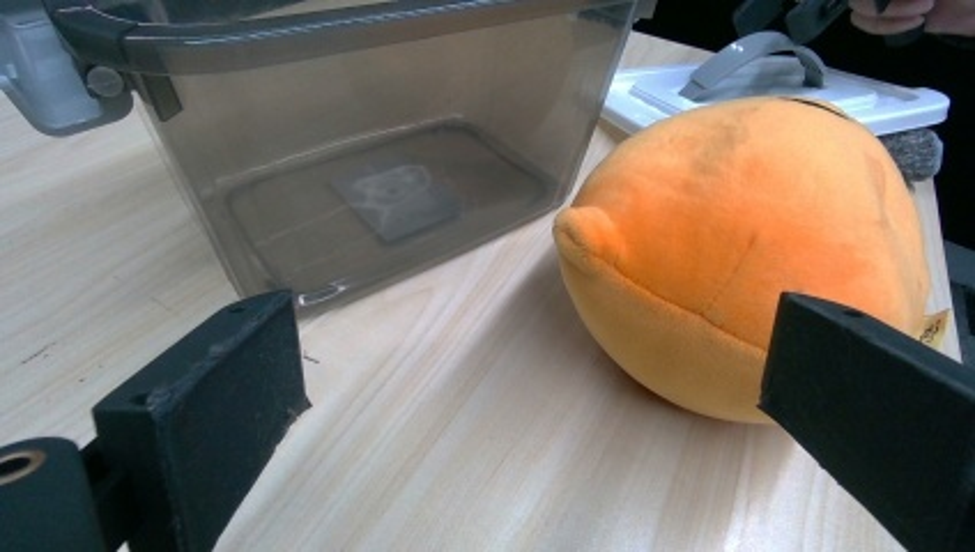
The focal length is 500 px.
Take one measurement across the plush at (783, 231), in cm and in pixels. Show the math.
Real span ~ 12.1 cm
Edges: (595, 340), (896, 166)
Apparent span = sqrt((896 - 595)**2 + (340 - 166)**2) = 348 px
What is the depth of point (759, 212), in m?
0.14
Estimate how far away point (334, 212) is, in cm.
19.4
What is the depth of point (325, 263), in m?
0.21
